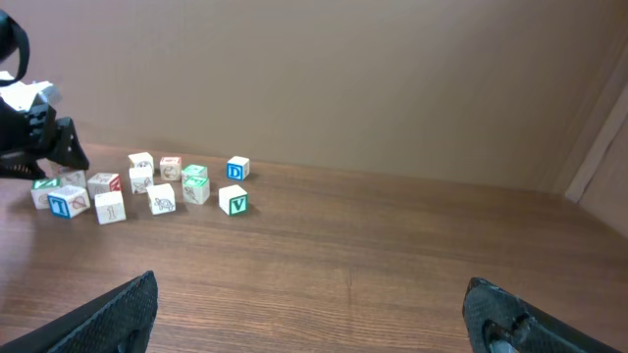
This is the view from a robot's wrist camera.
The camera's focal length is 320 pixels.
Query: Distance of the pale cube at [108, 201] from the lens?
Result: Roughly 15.6 inches.
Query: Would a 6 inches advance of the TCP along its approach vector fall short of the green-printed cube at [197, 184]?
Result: Yes.
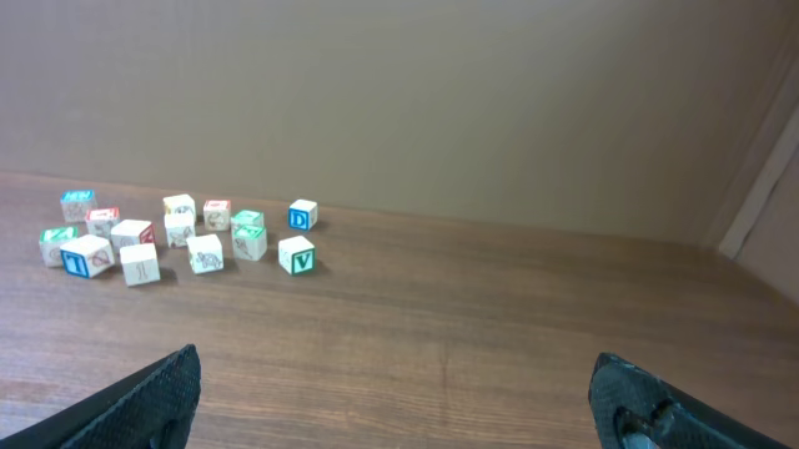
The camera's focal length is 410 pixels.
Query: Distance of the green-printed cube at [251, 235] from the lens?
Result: Roughly 17.8 inches.
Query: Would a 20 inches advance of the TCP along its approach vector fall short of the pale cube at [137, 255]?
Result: No.
